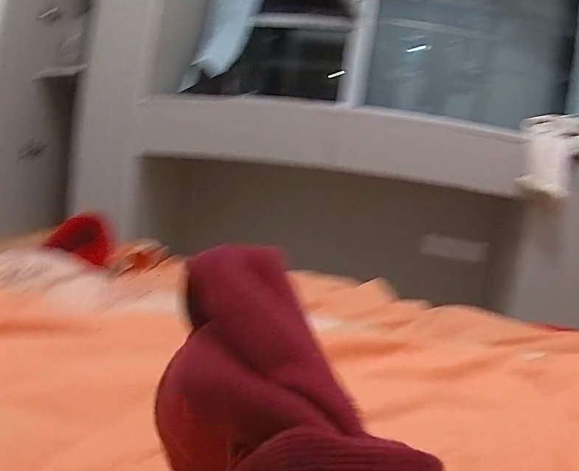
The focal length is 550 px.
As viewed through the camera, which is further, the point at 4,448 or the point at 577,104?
the point at 577,104

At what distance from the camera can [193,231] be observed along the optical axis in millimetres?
2506

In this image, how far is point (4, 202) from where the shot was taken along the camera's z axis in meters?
1.998

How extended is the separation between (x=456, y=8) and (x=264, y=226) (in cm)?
142.5

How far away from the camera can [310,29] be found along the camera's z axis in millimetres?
2567

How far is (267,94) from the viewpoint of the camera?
267.8 cm

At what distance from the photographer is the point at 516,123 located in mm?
2509

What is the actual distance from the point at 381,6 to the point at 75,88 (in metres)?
1.464

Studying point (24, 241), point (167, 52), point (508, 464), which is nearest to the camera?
point (508, 464)

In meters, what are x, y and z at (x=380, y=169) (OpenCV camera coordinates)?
(0.297, -0.224, 1.822)

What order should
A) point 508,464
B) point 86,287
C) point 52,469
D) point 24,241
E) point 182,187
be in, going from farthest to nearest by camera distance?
point 182,187
point 24,241
point 86,287
point 508,464
point 52,469

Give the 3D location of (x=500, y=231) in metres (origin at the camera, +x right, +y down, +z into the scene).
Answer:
(0.854, -0.039, 2.156)

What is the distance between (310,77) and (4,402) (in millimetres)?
2393

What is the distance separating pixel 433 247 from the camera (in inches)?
91.37

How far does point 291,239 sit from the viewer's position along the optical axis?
2431 mm

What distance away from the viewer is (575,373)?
0.592m

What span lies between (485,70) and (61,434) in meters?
2.584

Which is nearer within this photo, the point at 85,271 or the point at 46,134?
the point at 85,271

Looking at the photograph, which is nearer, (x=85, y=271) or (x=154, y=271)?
(x=85, y=271)

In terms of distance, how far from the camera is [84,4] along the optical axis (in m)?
2.237

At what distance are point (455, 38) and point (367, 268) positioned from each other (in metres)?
1.227

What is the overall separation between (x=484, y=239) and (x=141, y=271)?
151.5cm

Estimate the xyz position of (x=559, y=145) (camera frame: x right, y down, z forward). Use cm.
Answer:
(86.3, -33.1, 165.4)
